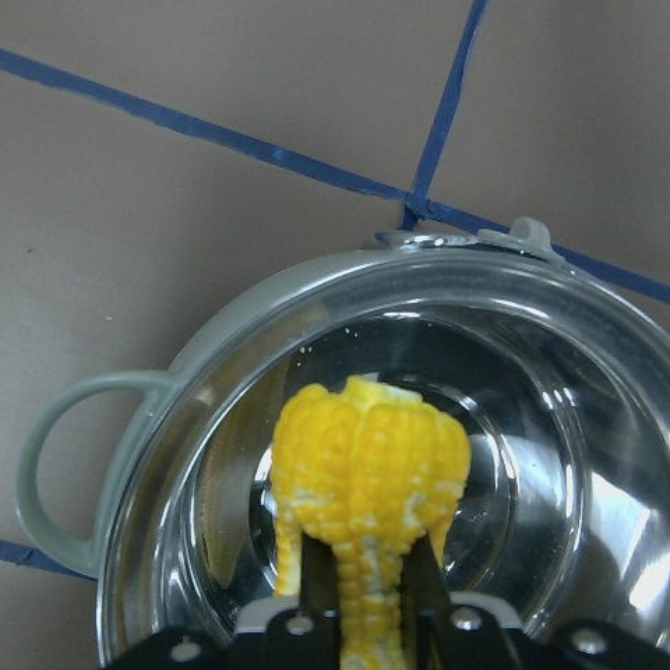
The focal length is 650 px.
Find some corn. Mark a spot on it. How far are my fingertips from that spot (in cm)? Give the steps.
Where the fingertips would meet: at (362, 569), depth ≈ 16.0 cm
Corn: at (369, 461), depth ≈ 14.2 cm
Forward = object depth - fingertip depth = 14.2 - 16.0 = -1.8 cm
Right of the fingertips ≈ 0.0 cm
Down from the fingertips ≈ -3.0 cm
Straight-line distance = √(forward² + right² + down²) = √((-1.8)² + 0.0² + (-3.0)²) = 3.5 cm
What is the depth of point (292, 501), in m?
0.14
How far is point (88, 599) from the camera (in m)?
0.34
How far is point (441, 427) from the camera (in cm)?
14.8
